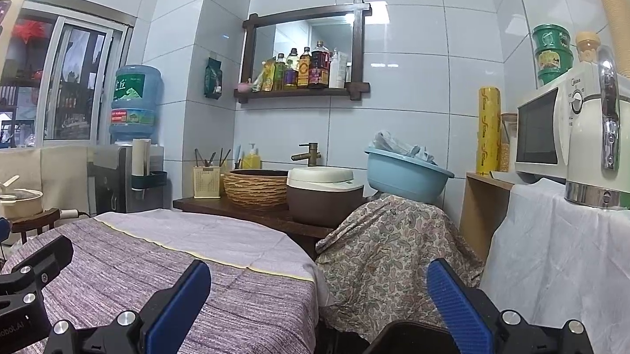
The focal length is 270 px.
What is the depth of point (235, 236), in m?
0.718
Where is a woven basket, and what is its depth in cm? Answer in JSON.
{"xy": [257, 188], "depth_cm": 103.7}
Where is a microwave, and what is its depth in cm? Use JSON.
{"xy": [542, 128], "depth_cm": 52.6}
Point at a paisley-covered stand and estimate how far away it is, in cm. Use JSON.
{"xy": [388, 251], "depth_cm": 82.6}
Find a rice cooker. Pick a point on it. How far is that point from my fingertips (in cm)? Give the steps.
Where the fingertips would meet: pixel (321, 257), depth: about 12.9 cm
Rice cooker: pixel (322, 192), depth: about 87.3 cm
Ahead = object depth - fingertip depth = 87.3 - 12.9 = 74.4 cm
Right of the fingertips: about 0.9 cm
Down from the fingertips: about -0.8 cm
Straight-line distance = sqrt(ahead^2 + right^2 + down^2) = sqrt(74.4^2 + 0.9^2 + (-0.8)^2) = 74.4 cm
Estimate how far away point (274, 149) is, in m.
1.477
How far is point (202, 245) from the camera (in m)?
0.629
